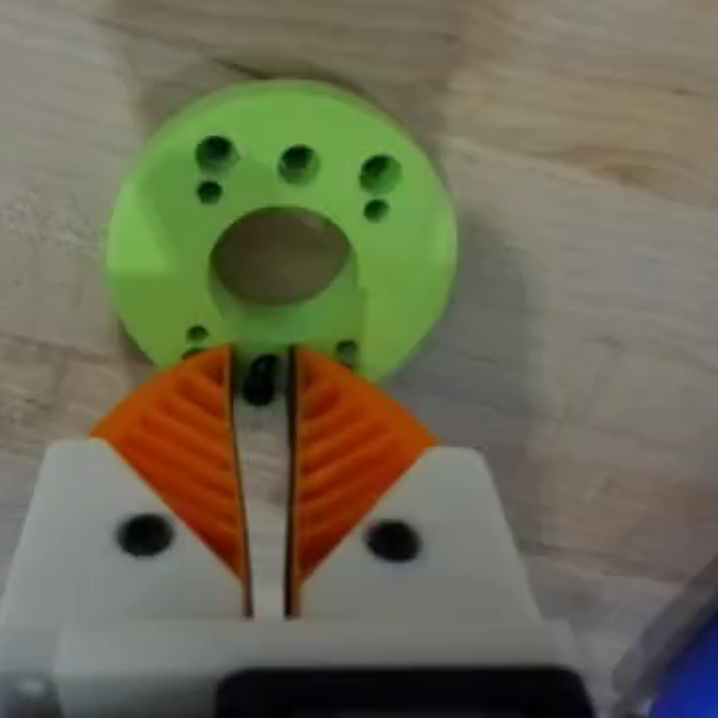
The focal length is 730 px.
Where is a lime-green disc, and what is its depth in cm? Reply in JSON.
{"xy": [282, 142], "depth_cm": 16.5}
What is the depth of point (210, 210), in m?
0.17
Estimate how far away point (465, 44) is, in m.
0.17
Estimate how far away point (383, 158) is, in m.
0.17
